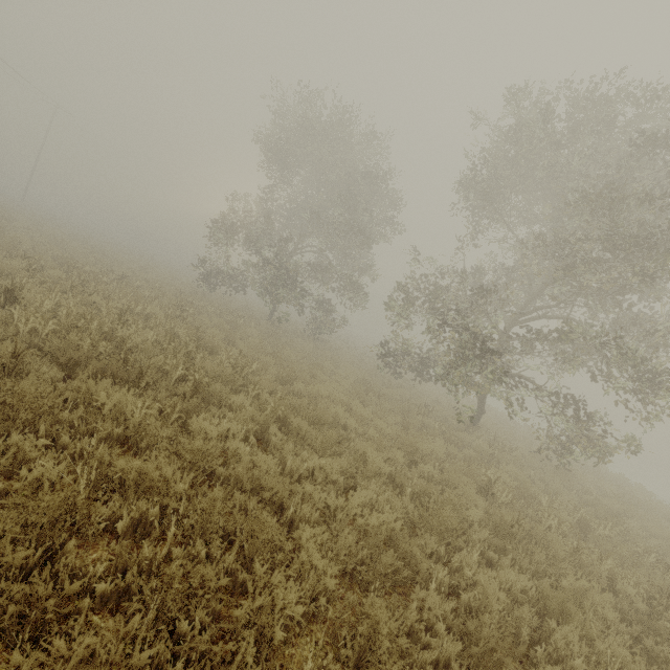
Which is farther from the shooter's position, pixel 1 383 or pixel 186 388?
pixel 186 388

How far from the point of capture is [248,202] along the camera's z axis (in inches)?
965

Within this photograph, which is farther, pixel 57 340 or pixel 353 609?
pixel 57 340

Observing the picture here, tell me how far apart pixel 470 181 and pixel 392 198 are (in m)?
6.54

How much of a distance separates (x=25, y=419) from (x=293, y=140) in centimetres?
2066

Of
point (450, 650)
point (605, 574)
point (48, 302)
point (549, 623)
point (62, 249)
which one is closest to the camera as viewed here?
point (450, 650)

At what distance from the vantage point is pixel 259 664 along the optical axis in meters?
2.70

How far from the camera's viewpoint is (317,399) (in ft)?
29.5

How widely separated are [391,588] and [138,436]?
147 inches

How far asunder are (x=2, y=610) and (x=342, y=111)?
2230 centimetres

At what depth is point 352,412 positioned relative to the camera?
919 centimetres

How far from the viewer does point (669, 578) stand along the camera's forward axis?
252 inches

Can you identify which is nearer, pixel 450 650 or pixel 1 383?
pixel 450 650

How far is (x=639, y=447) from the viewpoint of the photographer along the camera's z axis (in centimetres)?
1073

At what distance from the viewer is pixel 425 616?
3.56 m

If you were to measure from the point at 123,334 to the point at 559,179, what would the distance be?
15389 mm

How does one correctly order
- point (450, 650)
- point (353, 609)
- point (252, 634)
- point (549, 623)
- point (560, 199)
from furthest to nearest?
point (560, 199) → point (549, 623) → point (353, 609) → point (450, 650) → point (252, 634)

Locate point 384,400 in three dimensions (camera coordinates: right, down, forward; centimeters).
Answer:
(187, 246, 1260)

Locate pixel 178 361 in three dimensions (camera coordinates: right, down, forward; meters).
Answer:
(-3.23, 0.55, 6.91)

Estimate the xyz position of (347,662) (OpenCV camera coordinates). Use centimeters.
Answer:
(10, 278, 285)

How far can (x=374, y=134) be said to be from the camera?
70.0 ft

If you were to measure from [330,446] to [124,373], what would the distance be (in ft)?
12.9

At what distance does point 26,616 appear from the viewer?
2295 mm
